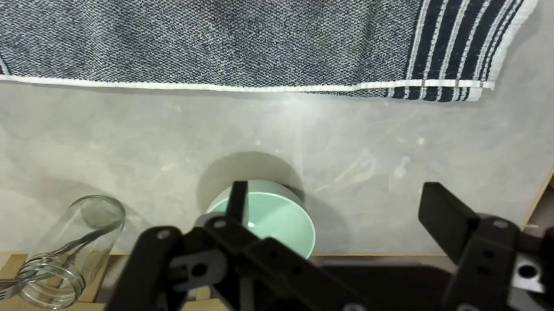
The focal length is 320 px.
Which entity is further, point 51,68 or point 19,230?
point 19,230

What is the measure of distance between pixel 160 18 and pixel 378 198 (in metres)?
0.38

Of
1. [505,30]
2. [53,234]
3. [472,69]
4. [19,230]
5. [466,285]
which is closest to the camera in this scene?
[466,285]

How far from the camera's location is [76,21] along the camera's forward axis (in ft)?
1.13

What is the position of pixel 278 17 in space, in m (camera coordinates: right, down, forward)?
(0.001, -0.154, 0.350)

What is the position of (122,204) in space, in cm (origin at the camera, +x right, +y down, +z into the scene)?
(-22.6, 7.1, 46.6)

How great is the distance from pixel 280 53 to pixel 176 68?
0.12 metres

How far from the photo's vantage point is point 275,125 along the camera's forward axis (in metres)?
0.41

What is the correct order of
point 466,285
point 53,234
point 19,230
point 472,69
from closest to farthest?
1. point 466,285
2. point 472,69
3. point 53,234
4. point 19,230

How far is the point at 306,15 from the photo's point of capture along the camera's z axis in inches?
13.76

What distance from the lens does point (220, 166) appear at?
0.44 m

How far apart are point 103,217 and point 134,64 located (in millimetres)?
227

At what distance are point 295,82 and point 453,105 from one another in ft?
0.68

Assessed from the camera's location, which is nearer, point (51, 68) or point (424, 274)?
point (424, 274)

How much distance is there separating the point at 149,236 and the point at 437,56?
1.195 feet

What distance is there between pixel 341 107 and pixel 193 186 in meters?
0.23

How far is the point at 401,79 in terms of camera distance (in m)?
0.37

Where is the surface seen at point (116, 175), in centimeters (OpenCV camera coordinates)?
(-22.3, 2.5, 44.1)

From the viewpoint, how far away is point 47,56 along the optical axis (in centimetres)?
36.3

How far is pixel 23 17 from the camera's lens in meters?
0.34

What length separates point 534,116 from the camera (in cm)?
41.7

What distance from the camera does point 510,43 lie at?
36.9 cm

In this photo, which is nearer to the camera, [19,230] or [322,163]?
[322,163]
